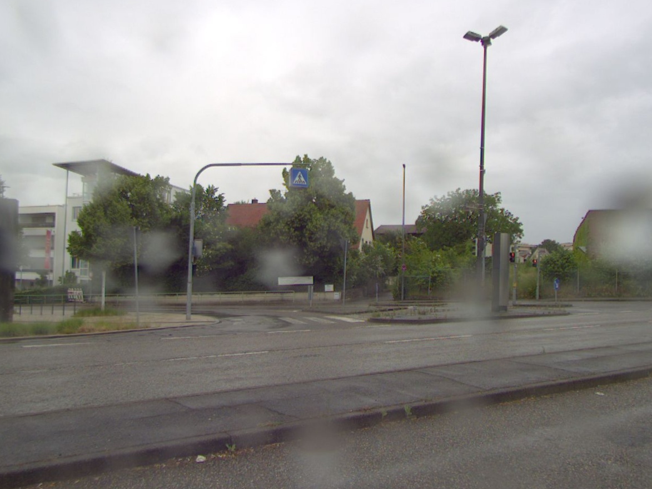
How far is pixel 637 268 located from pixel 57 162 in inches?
2447

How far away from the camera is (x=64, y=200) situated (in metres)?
65.9

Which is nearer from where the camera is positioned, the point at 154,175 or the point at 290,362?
the point at 290,362

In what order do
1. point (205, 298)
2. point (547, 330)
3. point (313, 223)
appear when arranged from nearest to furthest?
point (547, 330), point (313, 223), point (205, 298)

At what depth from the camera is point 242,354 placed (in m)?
9.38

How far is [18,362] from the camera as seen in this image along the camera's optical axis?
26.1 feet

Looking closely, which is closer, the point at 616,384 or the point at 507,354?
the point at 616,384

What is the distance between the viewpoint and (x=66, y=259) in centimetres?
7002

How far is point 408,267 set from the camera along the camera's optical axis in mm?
46816

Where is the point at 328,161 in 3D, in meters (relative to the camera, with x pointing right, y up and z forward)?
(0.06, 6.32, 44.03)

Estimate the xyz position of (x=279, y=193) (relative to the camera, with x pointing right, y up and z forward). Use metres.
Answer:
(-3.90, 4.07, 45.21)

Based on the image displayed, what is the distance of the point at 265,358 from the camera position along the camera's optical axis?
9004 mm

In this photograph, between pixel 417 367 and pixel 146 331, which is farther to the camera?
pixel 146 331

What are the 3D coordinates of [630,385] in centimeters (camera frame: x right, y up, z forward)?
(392, -178, 759)

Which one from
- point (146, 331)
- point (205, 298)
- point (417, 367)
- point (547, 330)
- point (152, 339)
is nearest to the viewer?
point (417, 367)

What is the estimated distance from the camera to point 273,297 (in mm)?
43249

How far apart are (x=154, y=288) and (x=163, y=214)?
6.72 m

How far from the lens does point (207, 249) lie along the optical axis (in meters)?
45.3

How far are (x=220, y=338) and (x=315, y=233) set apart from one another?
30.8 metres

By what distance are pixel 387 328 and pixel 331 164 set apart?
32.2 meters

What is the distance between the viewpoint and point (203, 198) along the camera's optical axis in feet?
216

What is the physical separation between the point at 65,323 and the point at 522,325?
12121 millimetres

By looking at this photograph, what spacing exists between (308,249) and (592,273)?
2048 cm
